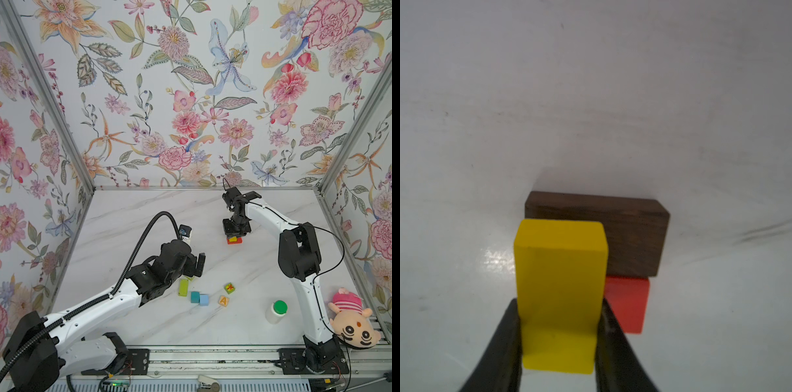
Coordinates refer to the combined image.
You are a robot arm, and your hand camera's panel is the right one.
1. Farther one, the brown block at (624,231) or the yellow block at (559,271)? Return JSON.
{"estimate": "brown block"}
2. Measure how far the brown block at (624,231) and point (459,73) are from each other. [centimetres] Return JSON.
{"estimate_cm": 9.2}
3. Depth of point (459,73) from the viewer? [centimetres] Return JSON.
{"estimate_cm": 8.0}
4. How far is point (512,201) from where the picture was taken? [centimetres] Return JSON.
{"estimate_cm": 10.1}
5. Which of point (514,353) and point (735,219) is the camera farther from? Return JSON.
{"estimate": "point (735,219)"}
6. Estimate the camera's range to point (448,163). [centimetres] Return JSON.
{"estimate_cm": 9.1}
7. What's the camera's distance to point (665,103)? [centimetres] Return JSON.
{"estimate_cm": 9.5}
